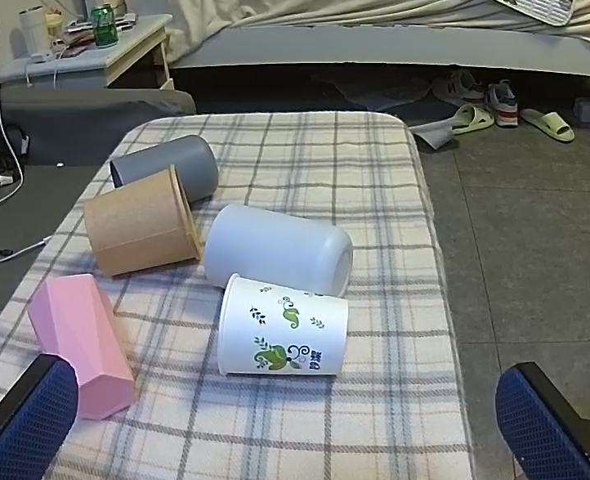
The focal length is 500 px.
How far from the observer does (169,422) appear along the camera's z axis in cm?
32.8

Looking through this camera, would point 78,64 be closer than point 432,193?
Yes

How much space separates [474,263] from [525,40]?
84.8 cm

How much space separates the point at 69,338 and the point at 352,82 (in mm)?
1894

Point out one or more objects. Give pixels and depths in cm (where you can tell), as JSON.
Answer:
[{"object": "brown cup", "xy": [143, 221], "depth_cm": 41.1}, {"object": "grey cup", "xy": [158, 159]}, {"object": "pink faceted cup", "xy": [82, 346], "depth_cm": 31.6}, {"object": "plain white cup", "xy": [278, 249], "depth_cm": 37.6}]

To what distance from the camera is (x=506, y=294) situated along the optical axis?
3.578ft

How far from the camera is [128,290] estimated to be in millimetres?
436

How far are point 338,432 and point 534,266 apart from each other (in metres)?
1.014

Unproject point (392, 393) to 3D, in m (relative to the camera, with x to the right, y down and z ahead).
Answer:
(0.068, 0.108, 0.337)

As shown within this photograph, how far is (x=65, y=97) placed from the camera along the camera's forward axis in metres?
1.029

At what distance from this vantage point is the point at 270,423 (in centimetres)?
32.5

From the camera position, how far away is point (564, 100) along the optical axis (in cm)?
183.4

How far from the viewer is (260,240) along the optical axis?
1.249 ft

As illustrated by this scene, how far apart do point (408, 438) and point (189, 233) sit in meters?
0.240

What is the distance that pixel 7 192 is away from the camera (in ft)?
3.213

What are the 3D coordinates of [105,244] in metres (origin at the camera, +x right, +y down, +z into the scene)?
(-0.161, 0.005, 0.409)

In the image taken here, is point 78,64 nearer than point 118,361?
No

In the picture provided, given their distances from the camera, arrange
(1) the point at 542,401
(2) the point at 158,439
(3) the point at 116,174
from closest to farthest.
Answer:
(1) the point at 542,401 → (2) the point at 158,439 → (3) the point at 116,174
